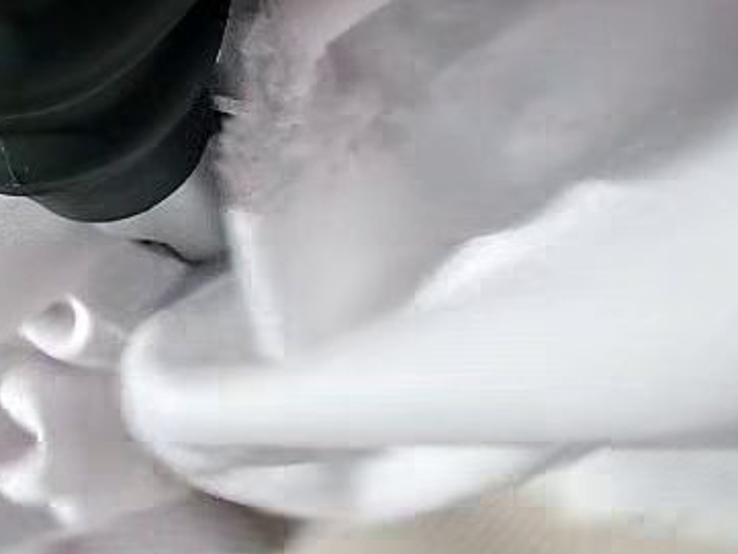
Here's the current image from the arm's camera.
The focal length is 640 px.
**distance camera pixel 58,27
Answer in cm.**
5.6 cm.

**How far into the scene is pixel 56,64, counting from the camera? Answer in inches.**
2.3 in.

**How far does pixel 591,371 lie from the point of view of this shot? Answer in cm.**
8.6 cm.

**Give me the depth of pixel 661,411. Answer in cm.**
8.7 cm.

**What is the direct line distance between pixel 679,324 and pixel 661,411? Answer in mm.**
11 mm.

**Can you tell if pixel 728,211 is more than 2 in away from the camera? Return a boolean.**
True

